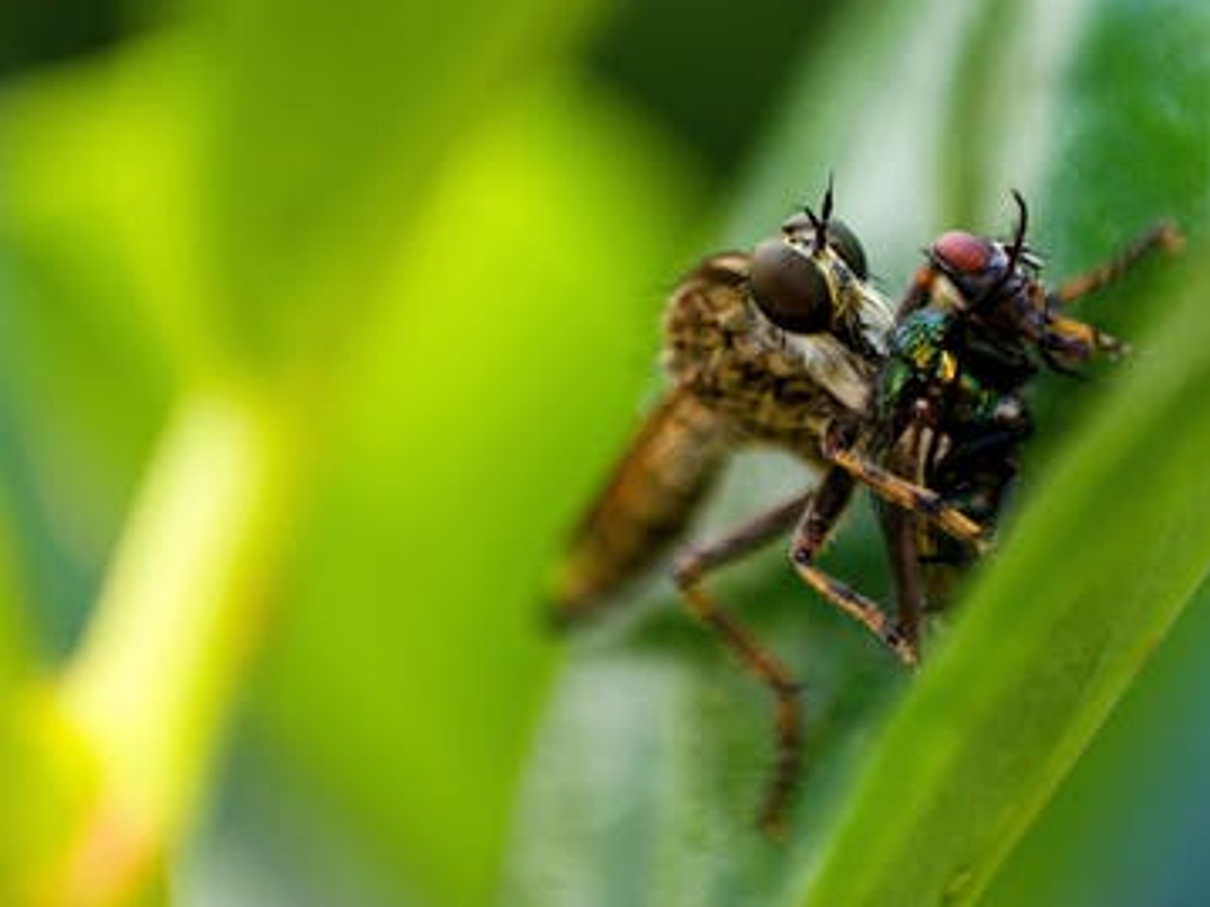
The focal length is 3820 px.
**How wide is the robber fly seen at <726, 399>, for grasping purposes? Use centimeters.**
0.5

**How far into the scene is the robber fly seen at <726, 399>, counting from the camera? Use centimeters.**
8.6

